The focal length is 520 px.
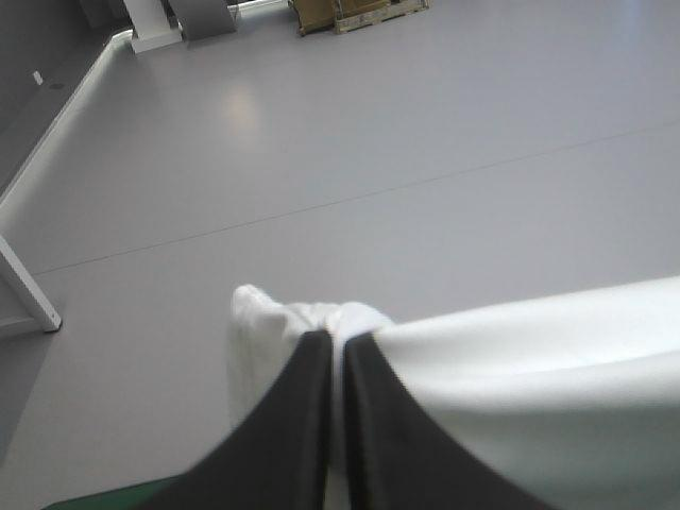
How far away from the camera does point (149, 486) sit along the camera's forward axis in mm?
512

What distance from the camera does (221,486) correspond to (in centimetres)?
6.3

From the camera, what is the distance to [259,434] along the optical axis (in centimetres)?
7.6

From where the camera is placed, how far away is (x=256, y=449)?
2.81 inches

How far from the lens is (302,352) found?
10.3 cm

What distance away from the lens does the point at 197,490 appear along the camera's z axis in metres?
0.062

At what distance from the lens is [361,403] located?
0.085 metres
